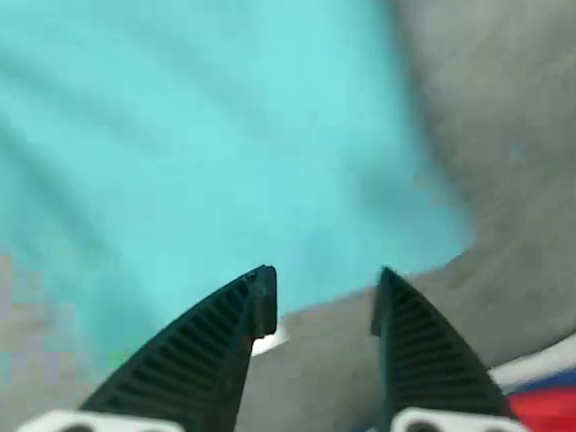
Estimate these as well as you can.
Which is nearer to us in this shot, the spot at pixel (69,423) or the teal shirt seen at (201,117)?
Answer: spot at pixel (69,423)
